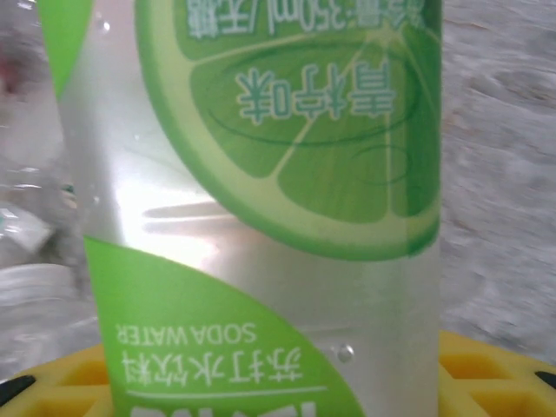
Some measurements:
From where the picture was taken, point column 514, row 180 is about 19 centimeters away.
The estimated distance from point column 362, row 122 to point column 446, row 94 is 21 centimeters.
Point column 175, row 69 is at a depth of 4 centimeters.
From the viewpoint of this photo, point column 526, row 263 is 18 centimeters away.
Point column 526, row 263 lies at a distance from point column 514, row 180 of about 5 centimeters.
The camera is separated from point column 424, row 116 by 5 centimeters.
